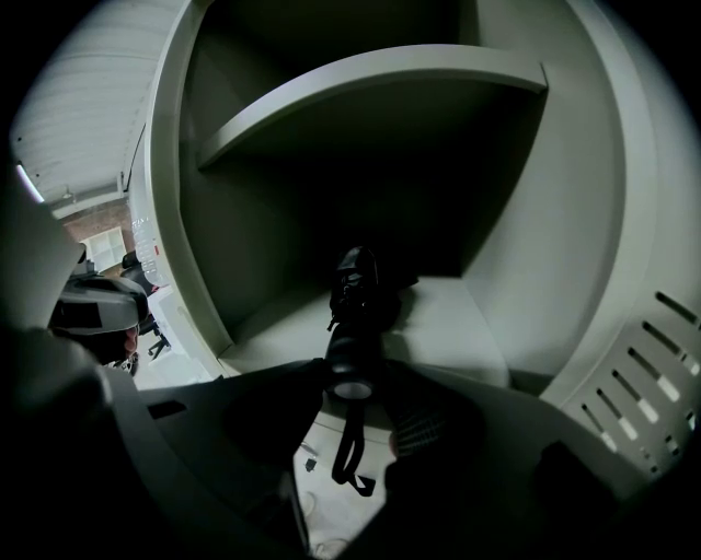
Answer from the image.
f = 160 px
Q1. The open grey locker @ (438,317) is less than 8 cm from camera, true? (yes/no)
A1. no

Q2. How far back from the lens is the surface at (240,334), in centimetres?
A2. Depth: 16.6 cm.

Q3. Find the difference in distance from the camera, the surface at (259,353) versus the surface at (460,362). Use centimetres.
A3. The surface at (259,353) is 2.8 cm farther back.

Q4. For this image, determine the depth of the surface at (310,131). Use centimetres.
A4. The depth is 12.4 cm.

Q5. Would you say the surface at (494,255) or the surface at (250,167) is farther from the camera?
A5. The surface at (250,167) is farther.

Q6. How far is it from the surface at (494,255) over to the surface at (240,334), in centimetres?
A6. About 28.9 cm apart.

